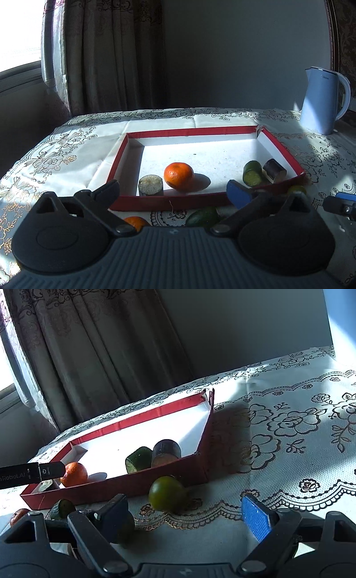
Quick one: depth of the point at [230, 401]?
[1] 904 millimetres [2] 415 millimetres

2

Quick one: depth of the round green fruit at [166, 494]?
[1] 99 millimetres [2] 48 millimetres [3] 206 millimetres

3

Quick one: depth of the tray at [130, 484]?
[1] 250 millimetres [2] 132 millimetres

1

Quick one: depth of the point at [339, 300]?
[1] 149 millimetres [2] 309 millimetres [3] 72 millimetres

2

Quick one: depth of the point at [64, 357]?
[1] 86 millimetres [2] 831 millimetres [3] 183 millimetres [4] 390 millimetres

2

